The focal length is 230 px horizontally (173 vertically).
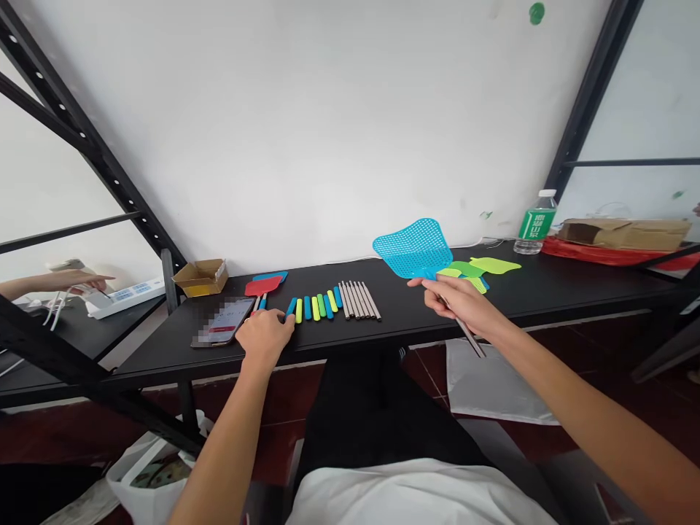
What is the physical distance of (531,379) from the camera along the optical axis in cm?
27.1

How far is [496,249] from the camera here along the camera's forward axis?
2.492ft

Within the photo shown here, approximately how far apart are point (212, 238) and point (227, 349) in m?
0.426

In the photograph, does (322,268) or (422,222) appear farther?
(322,268)

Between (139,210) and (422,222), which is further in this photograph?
(139,210)

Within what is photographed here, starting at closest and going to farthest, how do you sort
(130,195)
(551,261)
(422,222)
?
(422,222), (130,195), (551,261)

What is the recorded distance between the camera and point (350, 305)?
0.510m

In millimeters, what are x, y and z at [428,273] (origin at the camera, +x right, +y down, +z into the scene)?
(114, 22, 339)

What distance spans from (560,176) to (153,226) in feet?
3.799

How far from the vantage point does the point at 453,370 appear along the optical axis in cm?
102.7

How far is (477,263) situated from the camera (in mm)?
650

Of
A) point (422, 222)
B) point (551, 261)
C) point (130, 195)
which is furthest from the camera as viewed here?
point (551, 261)

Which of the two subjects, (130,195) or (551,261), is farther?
(551,261)

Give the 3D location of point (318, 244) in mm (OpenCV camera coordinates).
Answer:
(-99, -74, 721)

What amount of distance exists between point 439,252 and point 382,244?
0.086 metres

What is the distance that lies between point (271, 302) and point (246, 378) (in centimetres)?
26.2

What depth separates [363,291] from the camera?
56.1 cm

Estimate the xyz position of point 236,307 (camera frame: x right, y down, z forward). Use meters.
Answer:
(-0.270, 0.140, 0.547)

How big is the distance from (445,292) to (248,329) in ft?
1.085

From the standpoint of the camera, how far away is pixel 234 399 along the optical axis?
30.6 centimetres

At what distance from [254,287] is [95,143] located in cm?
53.0

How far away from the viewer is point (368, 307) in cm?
49.7

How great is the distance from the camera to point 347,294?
1.829ft
